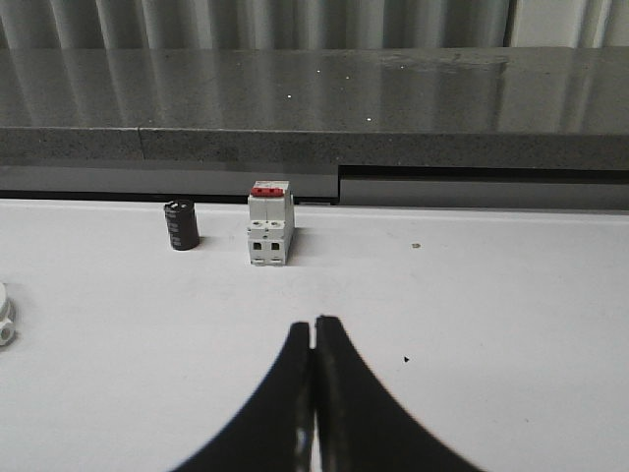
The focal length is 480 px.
Determine the length of the black cylinder near (180, 210). (Unit: cm) Format: JSON
Answer:
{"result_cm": 5.3}
Does the width of the black cylinder near (180, 210) exceed 1 cm? Format: JSON
Answer:
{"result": true}
The breaker near (271, 210) — depth? (Unit: cm) Format: JSON
Answer:
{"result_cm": 46.1}
How distant is the breaker near (271, 210) from the black cylinder near (180, 210)? (Unit: cm) Format: JSON
Answer:
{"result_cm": 9.6}
